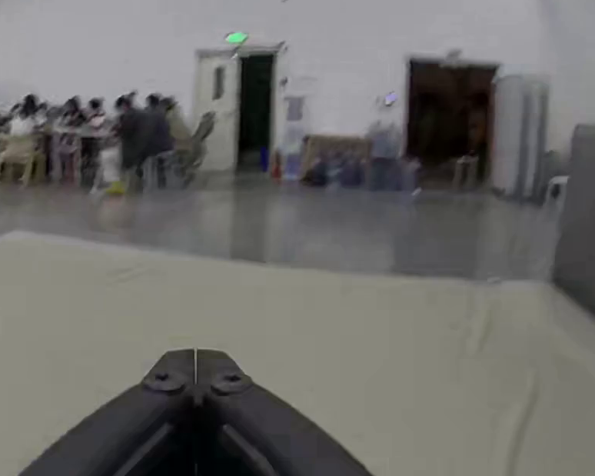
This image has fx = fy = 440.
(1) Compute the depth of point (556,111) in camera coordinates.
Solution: Roughly 6.81 metres from the viewpoint.
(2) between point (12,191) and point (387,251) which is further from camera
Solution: Point (12,191), I'd say.
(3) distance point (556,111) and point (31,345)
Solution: approx 8.28 metres
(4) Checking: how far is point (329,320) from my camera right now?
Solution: It's roughly 1.09 metres from the lens.
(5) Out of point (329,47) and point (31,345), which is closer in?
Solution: The closer one is point (31,345).
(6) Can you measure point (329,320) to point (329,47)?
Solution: About 6.49 metres.
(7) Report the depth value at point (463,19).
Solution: 6.49 metres from the camera.
